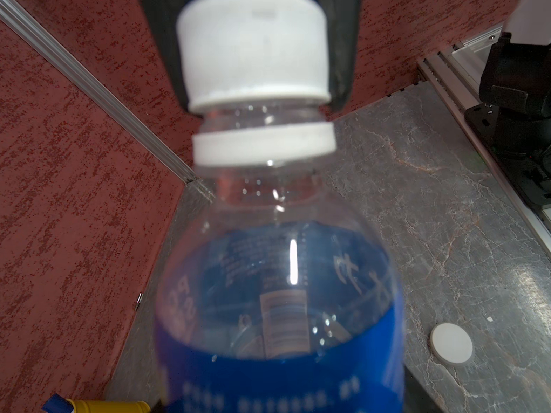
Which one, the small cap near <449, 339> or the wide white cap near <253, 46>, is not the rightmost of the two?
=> the wide white cap
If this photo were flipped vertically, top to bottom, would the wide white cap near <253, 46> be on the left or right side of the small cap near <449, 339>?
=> left
